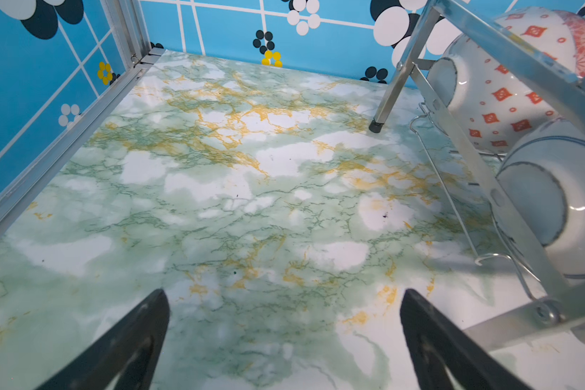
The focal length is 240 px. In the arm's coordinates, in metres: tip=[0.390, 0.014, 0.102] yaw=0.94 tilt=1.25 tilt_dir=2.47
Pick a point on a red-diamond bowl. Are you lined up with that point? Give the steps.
Red-diamond bowl: at (492, 88)
Spot straight below the gripper: (263, 348)
Offset right in the picture ≈ 0.164 m
Offset up in the picture ≈ 0.142 m
Picture right, in the arm's axes = (cos(yaw), sin(yaw)) = (cos(0.94), sin(0.94)) = (0.590, 0.808)
Picture up, in the arm's axes = (-sin(yaw), cos(yaw)) = (-0.808, 0.590)
Move = offset right * picture right + offset up * picture up = 0.164 * (0.590, 0.808) + 0.142 * (-0.808, 0.590) = (-0.018, 0.216) m
New position = tip + move = (0.390, 0.014) + (-0.018, 0.216) = (0.372, 0.230) m
Distance to move = sqrt((-0.018)^2 + 0.216^2) = 0.217 m
Lined up (within 0.02 m)? 0.217 >= 0.02, so no
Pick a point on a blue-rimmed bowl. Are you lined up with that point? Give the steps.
Blue-rimmed bowl: at (547, 202)
Spot straight below the gripper: (263, 348)
Offset right in the picture ≈ 0.145 m
Offset up in the picture ≈ 0.047 m
Picture right, in the arm's axes = (cos(yaw), sin(yaw)) = (cos(0.94), sin(0.94)) = (0.590, 0.808)
Picture up, in the arm's axes = (-sin(yaw), cos(yaw)) = (-0.808, 0.590)
Move = offset right * picture right + offset up * picture up = 0.145 * (0.590, 0.808) + 0.047 * (-0.808, 0.590) = (0.048, 0.145) m
New position = tip + move = (0.390, 0.014) + (0.048, 0.145) = (0.438, 0.159) m
Distance to move = sqrt(0.048^2 + 0.145^2) = 0.153 m
Lined up (within 0.02 m)? 0.153 >= 0.02, so no
